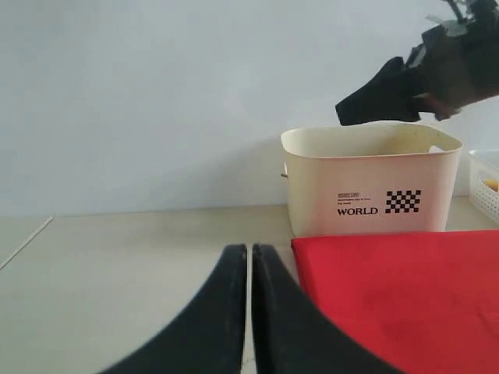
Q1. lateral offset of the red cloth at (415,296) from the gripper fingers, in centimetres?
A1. 18.5cm right

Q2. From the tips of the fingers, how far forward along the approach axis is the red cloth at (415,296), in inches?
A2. 10.0in

